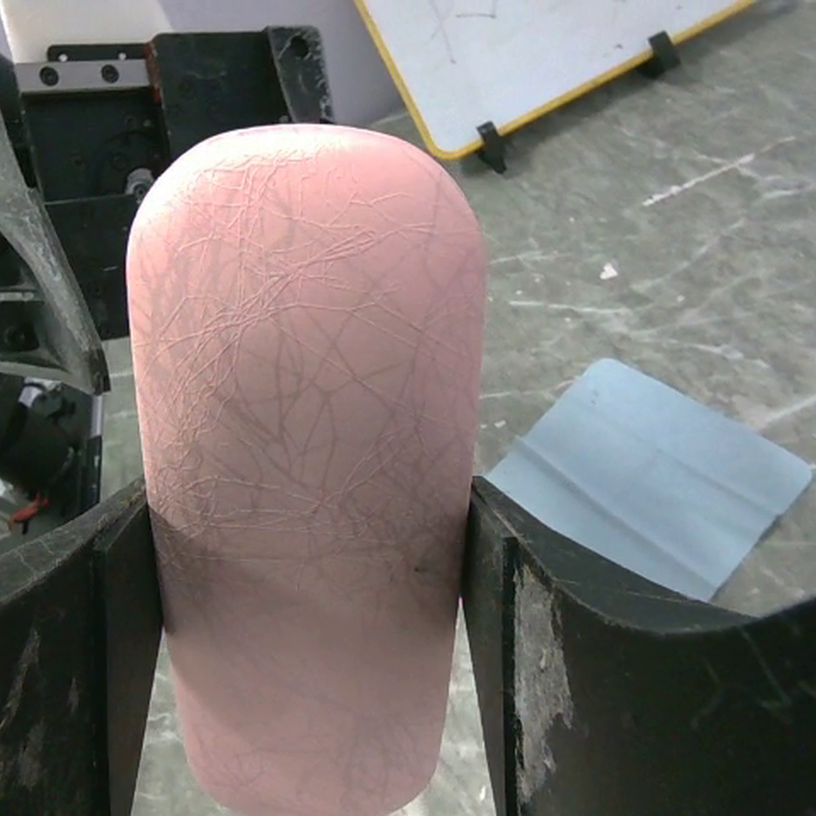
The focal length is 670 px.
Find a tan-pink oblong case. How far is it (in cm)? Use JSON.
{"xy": [308, 255], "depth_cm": 10.3}
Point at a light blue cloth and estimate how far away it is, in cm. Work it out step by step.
Location: (663, 485)
Endpoints: (543, 418), (759, 540)
Size in pixels = √((759 - 543)² + (540 - 418)²) = 248 px
Physical size ≈ 13.4 cm
Distance from the camera = focal length · physical size / size in pixels = 670 · 13.4 / 248 = 36.2 cm
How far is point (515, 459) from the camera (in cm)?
41.4
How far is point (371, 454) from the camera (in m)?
0.11
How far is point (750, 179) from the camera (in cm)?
45.4
